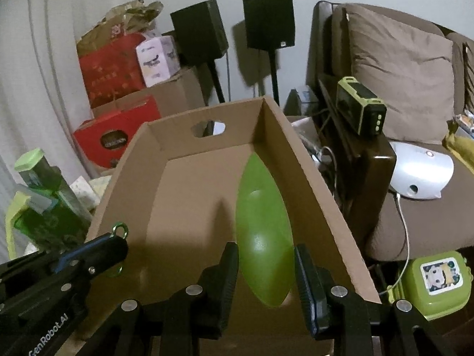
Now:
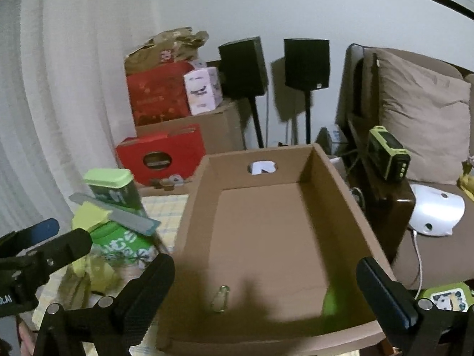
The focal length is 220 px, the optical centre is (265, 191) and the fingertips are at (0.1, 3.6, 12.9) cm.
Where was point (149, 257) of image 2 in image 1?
[78, 243]
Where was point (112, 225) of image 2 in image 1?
[31, 211]
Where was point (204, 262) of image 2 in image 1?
[137, 244]
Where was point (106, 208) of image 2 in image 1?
[27, 194]
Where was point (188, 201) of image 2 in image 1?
[113, 176]
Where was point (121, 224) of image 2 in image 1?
[37, 208]
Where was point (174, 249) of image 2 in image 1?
[89, 231]
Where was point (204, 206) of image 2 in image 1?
[139, 180]
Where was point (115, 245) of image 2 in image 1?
[39, 233]
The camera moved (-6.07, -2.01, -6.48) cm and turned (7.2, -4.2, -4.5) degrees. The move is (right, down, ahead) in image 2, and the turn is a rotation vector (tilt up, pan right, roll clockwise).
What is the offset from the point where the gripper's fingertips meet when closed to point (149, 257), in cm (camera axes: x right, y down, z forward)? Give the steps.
In image 1: (78, 243)
Lens distortion: too large to triangulate
Depth ≈ 26.6 cm
Right of the camera ≈ -16.0 cm
Down from the camera ≈ 9.1 cm
Offset = (right, down, depth) - fingertips = (-16.0, 9.1, 26.6) - (0.1, 3.6, 12.9) = (-16.1, 5.5, 13.7) cm
Would closing now pinch that exact spot? no
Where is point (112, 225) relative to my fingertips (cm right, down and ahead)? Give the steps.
In image 1: (31, 211)
Lens distortion: too large to triangulate
Depth ≈ 21.1 cm
Right of the camera ≈ -18.0 cm
Down from the camera ≈ 3.9 cm
Offset = (right, down, depth) - fingertips = (-18.0, 3.9, 21.1) - (0.1, 3.6, 12.9) = (-18.1, 0.3, 8.2) cm
Would closing now pinch that exact spot? no
